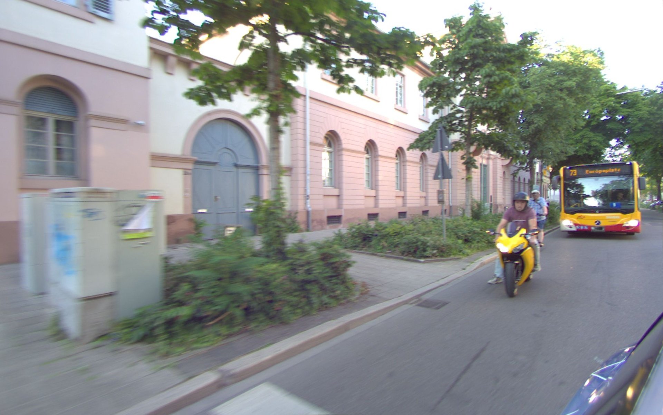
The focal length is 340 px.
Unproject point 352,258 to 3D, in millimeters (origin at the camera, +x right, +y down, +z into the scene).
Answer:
(644, 1324, 8580)

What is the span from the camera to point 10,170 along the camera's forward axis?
277 inches

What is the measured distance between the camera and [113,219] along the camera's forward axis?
365 cm

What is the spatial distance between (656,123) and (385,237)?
109 feet

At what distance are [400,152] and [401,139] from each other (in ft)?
2.83

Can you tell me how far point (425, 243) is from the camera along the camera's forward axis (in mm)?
8920

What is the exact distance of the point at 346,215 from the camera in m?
15.5

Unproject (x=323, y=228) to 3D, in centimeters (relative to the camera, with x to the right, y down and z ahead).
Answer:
(-15, 100, 1428)

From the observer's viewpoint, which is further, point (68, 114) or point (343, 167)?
point (343, 167)

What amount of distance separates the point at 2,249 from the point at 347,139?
39.7 feet

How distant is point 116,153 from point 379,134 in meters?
12.5

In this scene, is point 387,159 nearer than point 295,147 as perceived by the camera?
No

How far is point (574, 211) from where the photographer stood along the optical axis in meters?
14.1

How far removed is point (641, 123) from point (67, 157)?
38.5m

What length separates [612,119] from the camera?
29.8 m

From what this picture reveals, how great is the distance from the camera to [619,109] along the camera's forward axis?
28802 mm

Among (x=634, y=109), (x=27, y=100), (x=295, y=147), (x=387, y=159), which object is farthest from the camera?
(x=634, y=109)

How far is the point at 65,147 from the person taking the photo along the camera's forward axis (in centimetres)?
813

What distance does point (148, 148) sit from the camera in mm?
9102

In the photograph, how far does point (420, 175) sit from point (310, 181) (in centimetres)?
1115

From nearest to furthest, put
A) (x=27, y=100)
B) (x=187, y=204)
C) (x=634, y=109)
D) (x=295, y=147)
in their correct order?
(x=27, y=100), (x=187, y=204), (x=295, y=147), (x=634, y=109)

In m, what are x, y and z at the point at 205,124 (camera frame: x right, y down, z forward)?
(-3.91, -2.46, 11.07)

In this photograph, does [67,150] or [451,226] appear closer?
[67,150]
